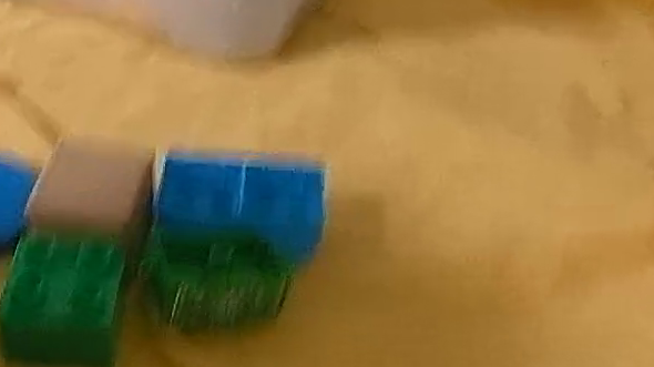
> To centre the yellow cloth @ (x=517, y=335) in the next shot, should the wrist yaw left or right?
right
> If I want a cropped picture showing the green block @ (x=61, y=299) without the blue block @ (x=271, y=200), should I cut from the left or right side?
right
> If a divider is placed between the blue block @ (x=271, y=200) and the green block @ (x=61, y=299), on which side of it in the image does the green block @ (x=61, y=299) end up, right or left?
left
